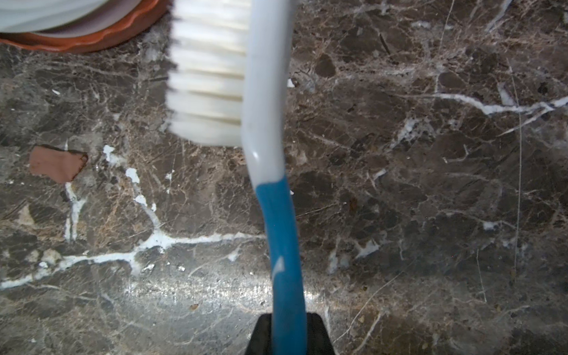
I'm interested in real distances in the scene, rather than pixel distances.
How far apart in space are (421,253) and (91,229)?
0.253m

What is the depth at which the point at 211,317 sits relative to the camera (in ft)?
0.563

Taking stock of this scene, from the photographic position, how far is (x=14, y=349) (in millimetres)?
171

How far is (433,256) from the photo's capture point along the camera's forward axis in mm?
174

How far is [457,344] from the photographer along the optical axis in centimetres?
17.1

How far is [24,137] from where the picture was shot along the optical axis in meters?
0.179

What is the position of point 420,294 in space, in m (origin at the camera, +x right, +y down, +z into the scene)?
(0.106, 0.085, 0.173)

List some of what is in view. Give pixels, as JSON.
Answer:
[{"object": "brush", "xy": [274, 211]}]

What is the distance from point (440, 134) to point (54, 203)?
0.300 m

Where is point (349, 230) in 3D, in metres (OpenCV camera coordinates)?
(0.051, 0.038, 0.175)

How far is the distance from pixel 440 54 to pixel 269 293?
0.216 metres

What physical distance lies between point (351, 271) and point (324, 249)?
0.026m

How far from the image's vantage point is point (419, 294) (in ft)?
0.567

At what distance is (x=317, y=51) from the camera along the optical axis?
0.183 metres

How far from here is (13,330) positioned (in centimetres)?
17.1
